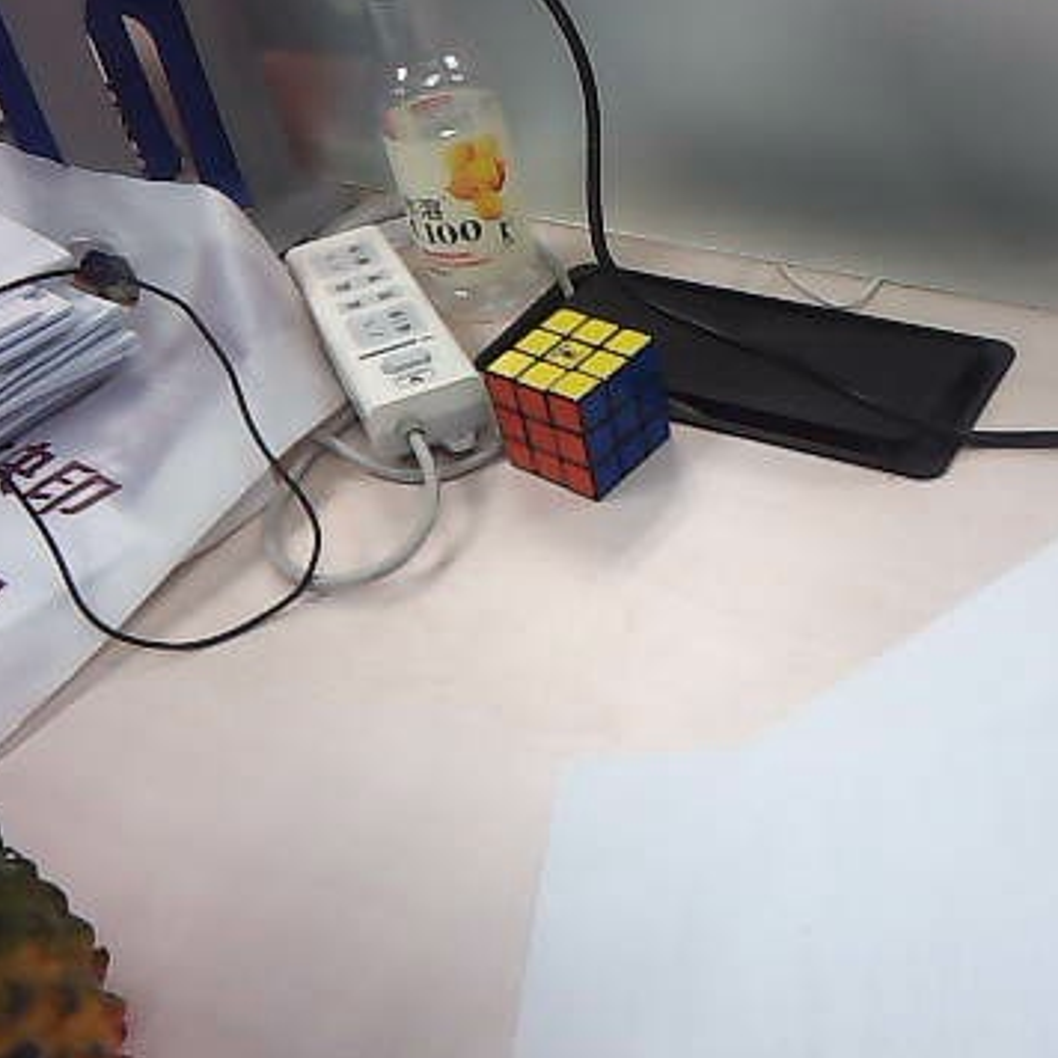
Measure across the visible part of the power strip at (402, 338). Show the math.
Physical size ≈ 5.6 cm
Endpoints: (338, 369), (440, 321)
Apparent size = √((440 − 338)² + (369 − 321)²) = 113 px
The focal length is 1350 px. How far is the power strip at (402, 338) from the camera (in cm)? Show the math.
Distance from the camera = focal length × physical size / apparent size = 1350 × 5.6 / 113 = 66.9 cm
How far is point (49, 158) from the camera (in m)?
0.77
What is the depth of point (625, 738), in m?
0.52
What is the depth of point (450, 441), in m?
0.65
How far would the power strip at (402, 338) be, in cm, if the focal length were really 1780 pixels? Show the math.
Distance from the camera = focal length × physical size / apparent size = 1780 × 5.6 / 113 = 88.2 cm
